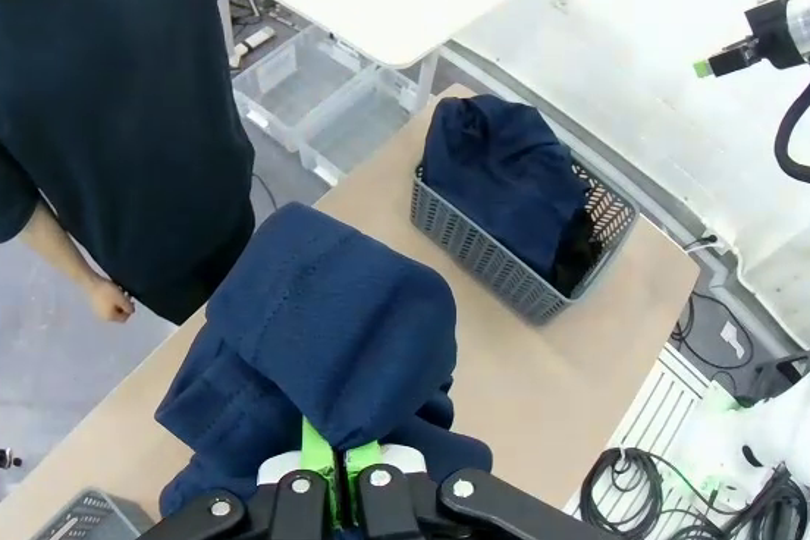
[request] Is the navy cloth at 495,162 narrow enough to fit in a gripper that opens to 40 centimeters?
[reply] yes
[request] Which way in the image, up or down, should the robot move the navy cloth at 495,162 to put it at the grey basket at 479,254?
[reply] down
